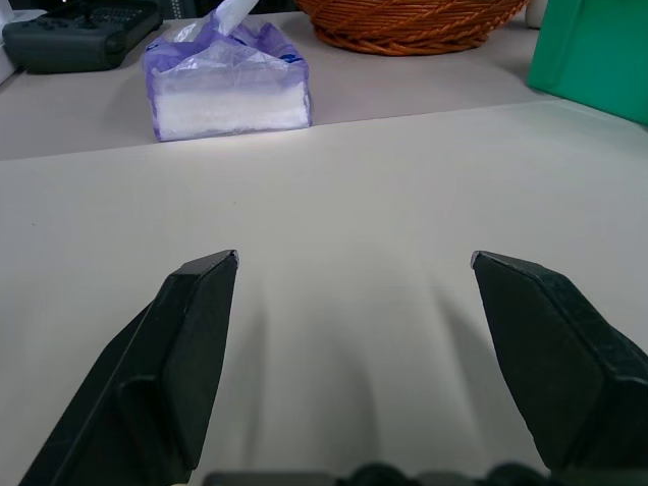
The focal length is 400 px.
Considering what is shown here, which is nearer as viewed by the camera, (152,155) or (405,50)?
(152,155)

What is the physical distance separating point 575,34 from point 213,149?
25.1 centimetres

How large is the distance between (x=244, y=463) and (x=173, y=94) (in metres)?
0.196

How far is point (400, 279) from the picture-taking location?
14.7cm

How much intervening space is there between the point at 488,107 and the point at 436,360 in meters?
0.205

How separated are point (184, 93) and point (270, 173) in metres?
0.068

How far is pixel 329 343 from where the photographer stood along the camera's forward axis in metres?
0.126

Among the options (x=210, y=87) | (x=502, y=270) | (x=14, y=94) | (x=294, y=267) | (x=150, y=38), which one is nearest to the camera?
(x=502, y=270)

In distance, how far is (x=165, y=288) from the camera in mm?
75

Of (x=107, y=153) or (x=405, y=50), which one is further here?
(x=405, y=50)

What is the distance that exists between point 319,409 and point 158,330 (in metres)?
0.060

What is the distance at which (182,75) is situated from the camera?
21.7 centimetres

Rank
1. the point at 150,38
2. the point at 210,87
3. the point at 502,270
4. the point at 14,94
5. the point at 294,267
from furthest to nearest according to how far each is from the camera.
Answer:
1. the point at 150,38
2. the point at 14,94
3. the point at 210,87
4. the point at 294,267
5. the point at 502,270

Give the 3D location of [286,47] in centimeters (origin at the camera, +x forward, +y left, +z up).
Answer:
(24.4, 2.3, 12.0)

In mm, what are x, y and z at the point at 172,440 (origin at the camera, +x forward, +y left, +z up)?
(66, 25, -33)

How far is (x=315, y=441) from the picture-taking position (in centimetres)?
10.3

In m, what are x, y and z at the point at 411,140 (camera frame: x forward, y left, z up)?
(0.236, -0.051, 0.061)

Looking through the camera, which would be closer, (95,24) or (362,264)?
(362,264)

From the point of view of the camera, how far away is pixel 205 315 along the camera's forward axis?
0.078m

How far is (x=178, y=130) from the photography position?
23.6cm

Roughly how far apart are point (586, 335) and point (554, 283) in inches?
0.52

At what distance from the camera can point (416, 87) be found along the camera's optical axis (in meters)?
0.303

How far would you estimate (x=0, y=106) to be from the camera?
288 millimetres
